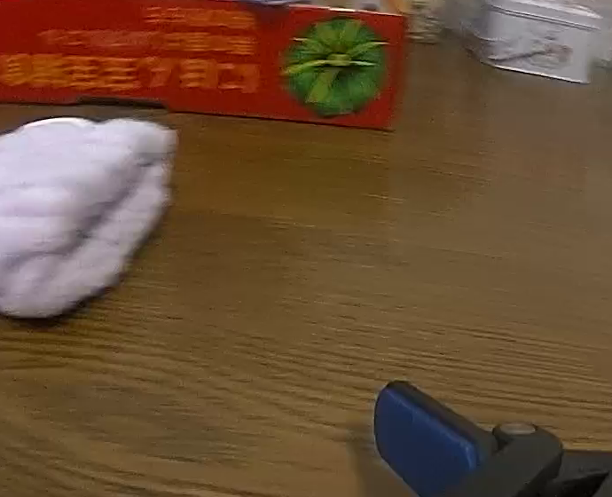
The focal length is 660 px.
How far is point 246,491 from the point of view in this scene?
165mm

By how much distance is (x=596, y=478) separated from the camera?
0.275 feet

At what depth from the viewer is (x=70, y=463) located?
0.164 meters

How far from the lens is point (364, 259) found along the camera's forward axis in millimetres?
266

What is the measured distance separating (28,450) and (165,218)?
0.132 metres

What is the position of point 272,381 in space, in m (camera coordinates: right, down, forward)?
(-0.010, 0.041, 0.202)

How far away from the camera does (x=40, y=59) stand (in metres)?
0.351

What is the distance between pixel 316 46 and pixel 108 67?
0.119 meters

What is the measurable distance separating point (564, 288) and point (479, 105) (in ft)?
0.710

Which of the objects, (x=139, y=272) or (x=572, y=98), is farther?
(x=572, y=98)

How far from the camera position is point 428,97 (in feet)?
1.474

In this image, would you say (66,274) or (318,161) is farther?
(318,161)

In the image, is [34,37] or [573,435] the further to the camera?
[34,37]

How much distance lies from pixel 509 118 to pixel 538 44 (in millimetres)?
143

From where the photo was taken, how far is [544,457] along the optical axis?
8.4 cm

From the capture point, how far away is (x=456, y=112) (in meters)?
0.427

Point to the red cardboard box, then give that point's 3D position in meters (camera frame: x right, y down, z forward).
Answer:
(145, 57), at (-0.088, -0.108, 0.354)

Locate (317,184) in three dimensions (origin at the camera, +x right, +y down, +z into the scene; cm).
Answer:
(0.6, -3.1, 31.9)

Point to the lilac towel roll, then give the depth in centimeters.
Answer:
(51, 212), 19.2 centimeters
